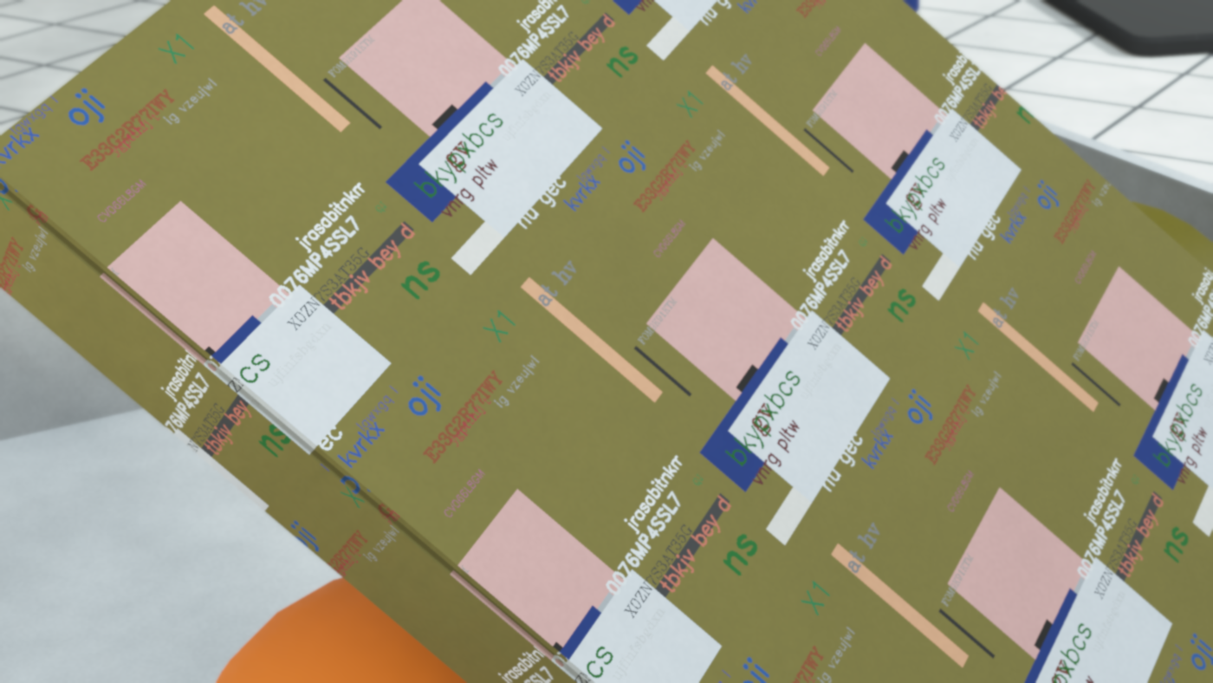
Estimate the distance from the camera to point x=139, y=94. In cm, please. -> 24.1 centimeters
How far into the scene is point x=566, y=302, counting from the camera? In cm, please. -> 25.7 centimeters
What's the z-distance of point x=461, y=358 from the camera? In cm, please. -> 24.5 centimeters
Distance from point x=1145, y=443 to point x=139, y=94? In cm, please. -> 15.6 centimeters
If I'm looking through this camera, how far away is point x=666, y=265? In cm, please. -> 26.8 centimeters
